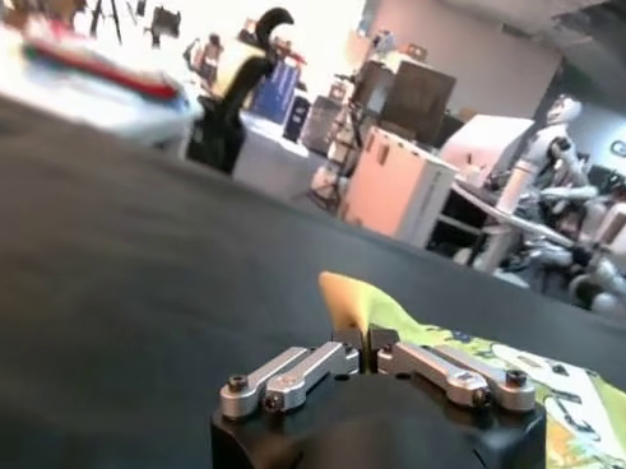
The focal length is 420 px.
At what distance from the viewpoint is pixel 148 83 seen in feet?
2.941

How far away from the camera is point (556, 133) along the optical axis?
2734 millimetres

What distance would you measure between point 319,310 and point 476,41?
7620 millimetres

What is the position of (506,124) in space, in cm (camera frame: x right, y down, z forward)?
(121.8, -69.2, 252.8)

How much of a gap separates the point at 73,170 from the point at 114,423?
12.60 inches

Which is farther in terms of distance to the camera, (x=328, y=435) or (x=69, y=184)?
(x=69, y=184)

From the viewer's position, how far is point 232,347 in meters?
0.273

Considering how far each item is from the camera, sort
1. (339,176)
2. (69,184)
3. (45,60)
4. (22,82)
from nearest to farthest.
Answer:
(69,184), (22,82), (45,60), (339,176)

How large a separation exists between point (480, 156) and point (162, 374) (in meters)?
2.532

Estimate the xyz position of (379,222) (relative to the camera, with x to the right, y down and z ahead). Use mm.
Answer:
(233, -42, 1445)

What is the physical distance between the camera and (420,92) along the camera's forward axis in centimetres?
216.0

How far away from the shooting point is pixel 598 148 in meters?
6.464

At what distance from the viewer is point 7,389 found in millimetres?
193

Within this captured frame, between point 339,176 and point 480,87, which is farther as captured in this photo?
point 480,87

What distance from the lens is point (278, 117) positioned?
7.371 meters

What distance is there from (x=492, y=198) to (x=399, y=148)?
1.640 ft

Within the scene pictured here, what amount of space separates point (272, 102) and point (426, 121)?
18.392ft

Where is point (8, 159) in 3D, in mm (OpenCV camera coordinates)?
(-277, -68, 403)

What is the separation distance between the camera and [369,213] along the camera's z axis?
1.573 metres

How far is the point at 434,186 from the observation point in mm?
1241

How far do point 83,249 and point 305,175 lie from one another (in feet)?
14.440

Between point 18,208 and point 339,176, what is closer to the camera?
point 18,208

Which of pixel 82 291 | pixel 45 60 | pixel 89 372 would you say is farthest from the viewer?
pixel 45 60
